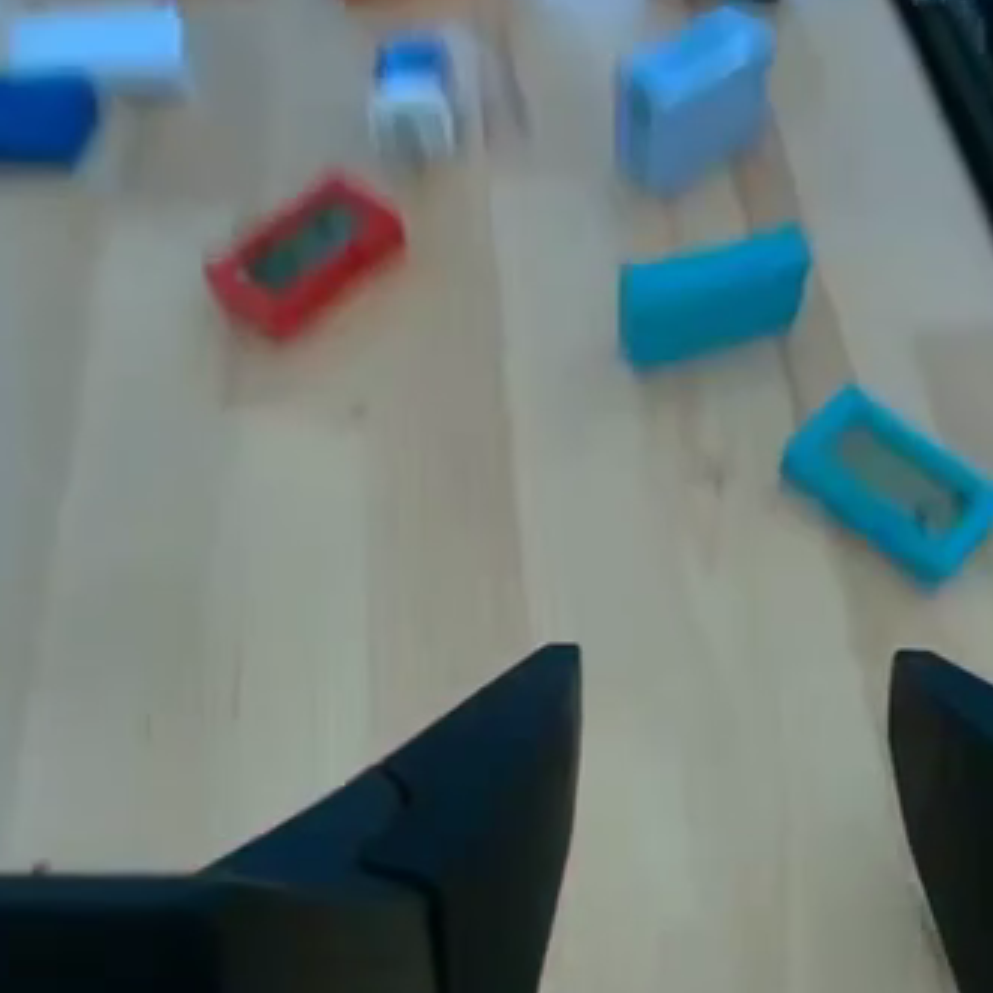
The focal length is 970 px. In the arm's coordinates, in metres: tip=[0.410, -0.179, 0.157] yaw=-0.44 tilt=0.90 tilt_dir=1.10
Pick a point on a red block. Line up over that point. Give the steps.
Red block: pixel (328, 238)
Going straight down, the gripper lands at: (655, 928)
Offset right in the picture ≈ -0.114 m
Offset up in the picture ≈ 0.221 m
Picture right, in the arm's axes = (cos(yaw), sin(yaw)) = (cos(-0.44), sin(-0.44)) = (0.905, -0.426)
Picture up, in the arm's axes = (-sin(yaw), cos(yaw)) = (0.426, 0.905)
Move = offset right × picture right + offset up × picture up = -0.114 × (0.905, -0.426) + 0.221 × (0.426, 0.905) = (-0.009, 0.249) m
New position = tip + move = (0.410, -0.179) + (-0.009, 0.249) = (0.401, 0.070) m
Length of the move = √((-0.009)² + 0.249²) = 0.249 m
Lined up already (within 0.02 m)? 0.249 ≥ 0.02, so no
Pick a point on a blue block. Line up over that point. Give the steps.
Blue block: pixel (709, 298)
Going straight down, the gripper lands at: (655, 928)
Offset right in the picture ≈ 0.017 m
Offset up in the picture ≈ 0.185 m
Picture right, in the arm's axes = (cos(yaw), sin(yaw)) = (cos(-0.44), sin(-0.44)) = (0.905, -0.426)
Picture up, in the arm's axes = (-sin(yaw), cos(yaw)) = (0.426, 0.905)
Move = offset right × picture right + offset up × picture up = 0.017 × (0.905, -0.426) + 0.185 × (0.426, 0.905) = (0.094, 0.160) m
New position = tip + move = (0.410, -0.179) + (0.094, 0.160) = (0.504, -0.019) m
Length of the move = √(0.094² + 0.160²) = 0.186 m
Lined up already (within 0.02 m)? 0.186 ≥ 0.02, so no
